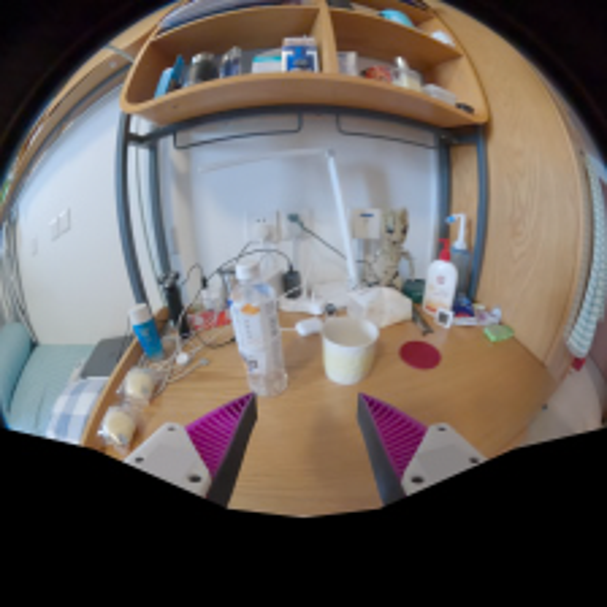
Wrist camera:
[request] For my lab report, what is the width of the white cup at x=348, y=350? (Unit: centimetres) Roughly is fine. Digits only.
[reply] 9
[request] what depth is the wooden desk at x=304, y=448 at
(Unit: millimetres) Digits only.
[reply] 292
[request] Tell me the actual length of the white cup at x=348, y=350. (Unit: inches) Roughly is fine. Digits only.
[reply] 5
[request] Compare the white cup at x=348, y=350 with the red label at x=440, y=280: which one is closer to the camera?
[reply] white cup
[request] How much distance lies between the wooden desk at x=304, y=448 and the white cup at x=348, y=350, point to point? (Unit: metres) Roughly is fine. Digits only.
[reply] 0.17
